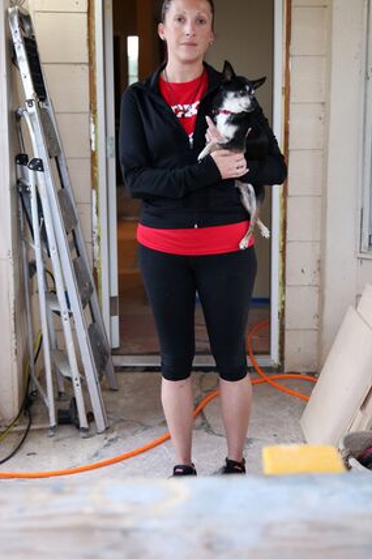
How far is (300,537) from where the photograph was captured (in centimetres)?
94

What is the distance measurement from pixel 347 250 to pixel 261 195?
156 cm

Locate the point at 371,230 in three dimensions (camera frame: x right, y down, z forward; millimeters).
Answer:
(915, -242, 4138)

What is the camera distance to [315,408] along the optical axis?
358 centimetres

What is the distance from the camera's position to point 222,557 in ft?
2.96

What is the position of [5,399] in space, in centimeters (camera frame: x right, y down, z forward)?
(-79, 52, 364)

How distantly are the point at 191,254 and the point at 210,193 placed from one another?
20 centimetres

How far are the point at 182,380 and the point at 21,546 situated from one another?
1.90 meters

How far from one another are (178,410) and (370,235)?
5.69 feet

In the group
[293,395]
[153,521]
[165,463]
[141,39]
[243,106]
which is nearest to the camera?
[153,521]

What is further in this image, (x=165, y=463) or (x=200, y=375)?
(x=200, y=375)

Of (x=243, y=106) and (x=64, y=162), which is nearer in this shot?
(x=243, y=106)

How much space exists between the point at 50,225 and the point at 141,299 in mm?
2467

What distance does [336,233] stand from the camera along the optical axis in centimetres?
416

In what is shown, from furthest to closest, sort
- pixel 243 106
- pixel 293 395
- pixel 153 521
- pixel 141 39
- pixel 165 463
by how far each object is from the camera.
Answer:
1. pixel 141 39
2. pixel 293 395
3. pixel 165 463
4. pixel 243 106
5. pixel 153 521

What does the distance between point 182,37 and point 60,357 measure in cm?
172

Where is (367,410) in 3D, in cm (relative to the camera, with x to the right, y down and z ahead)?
(64, 46, 294)

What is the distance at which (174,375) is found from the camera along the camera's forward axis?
280 centimetres

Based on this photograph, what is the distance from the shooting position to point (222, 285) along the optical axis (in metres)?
2.62

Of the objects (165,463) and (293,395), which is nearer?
(165,463)

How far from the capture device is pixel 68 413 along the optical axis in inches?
146

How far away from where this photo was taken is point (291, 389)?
417 centimetres

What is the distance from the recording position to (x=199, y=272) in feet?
8.64
